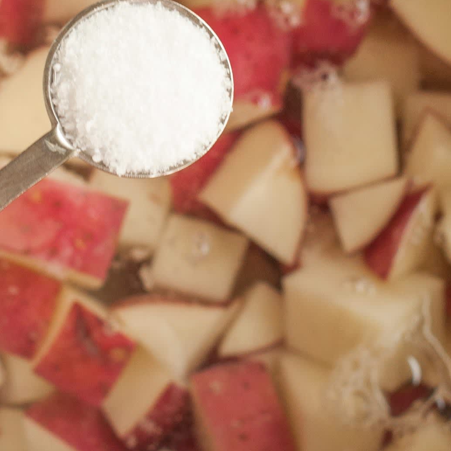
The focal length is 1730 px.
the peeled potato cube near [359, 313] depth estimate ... 0.35 m
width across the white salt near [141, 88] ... 0.03 m
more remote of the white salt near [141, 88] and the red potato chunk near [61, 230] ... the red potato chunk
